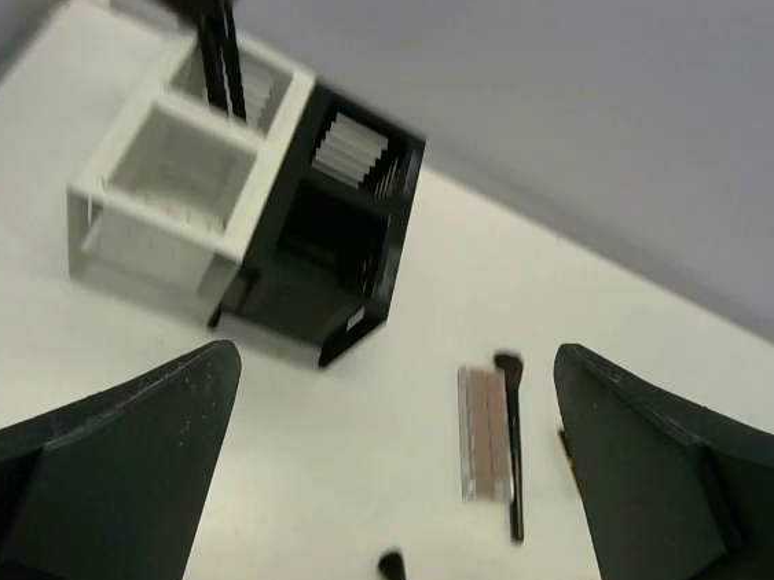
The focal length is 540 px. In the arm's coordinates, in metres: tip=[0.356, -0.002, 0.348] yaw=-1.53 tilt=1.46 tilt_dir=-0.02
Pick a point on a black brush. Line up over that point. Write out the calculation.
Black brush: pixel (389, 566)
Where the gripper would land: (194, 516)
Offset right in the picture ~ 0.158 m
Offset up in the picture ~ -0.026 m
Picture right, in the arm's axes = (cos(yaw), sin(yaw)) = (cos(-1.53), sin(-1.53)) = (0.041, -0.999)
Picture up, in the arm's axes = (-sin(yaw), cos(yaw)) = (0.999, 0.041)
Move = offset right * picture right + offset up * picture up = 0.158 * (0.041, -0.999) + (-0.026) * (0.999, 0.041) = (-0.019, -0.159) m
Goal = tip + move = (0.356, -0.002) + (-0.019, -0.159) = (0.337, -0.161) m
Length of the move = sqrt((-0.019)**2 + (-0.159)**2) = 0.160 m
Lined up to begin with (within 0.02 m)? 0.160 >= 0.02, so no
